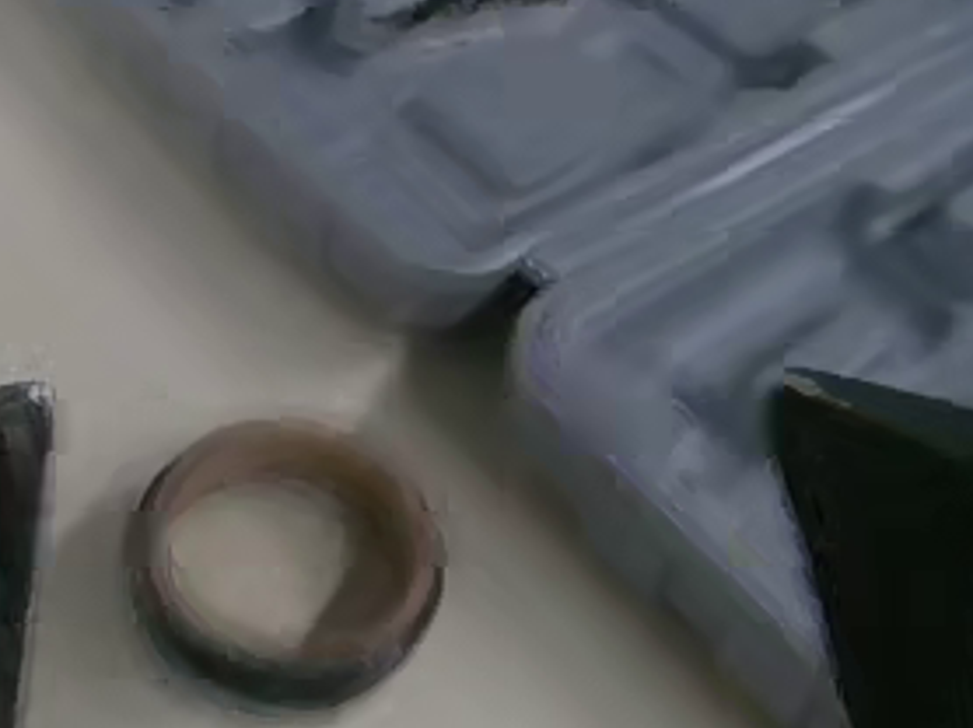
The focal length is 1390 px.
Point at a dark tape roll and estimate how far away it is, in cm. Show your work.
Position in the image: (376, 617)
Edges: (147, 494), (423, 632)
Apparent size = √((423 − 147)² + (632 − 494)²) = 309 px
Real size ≈ 4.0 cm
Distance from the camera = focal length × real size ÷ apparent size = 1390 × 4.0 ÷ 309 = 18.0 cm
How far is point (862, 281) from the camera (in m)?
0.233
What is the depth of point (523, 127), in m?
0.250
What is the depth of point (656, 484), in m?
0.186
